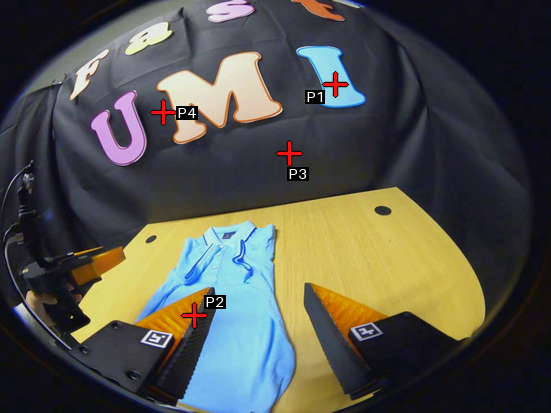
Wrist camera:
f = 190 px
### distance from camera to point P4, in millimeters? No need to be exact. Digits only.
459

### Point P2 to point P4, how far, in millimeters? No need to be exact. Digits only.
665

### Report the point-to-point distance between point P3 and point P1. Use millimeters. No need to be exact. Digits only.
329

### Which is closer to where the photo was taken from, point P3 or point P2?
point P2

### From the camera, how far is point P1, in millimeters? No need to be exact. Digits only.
455

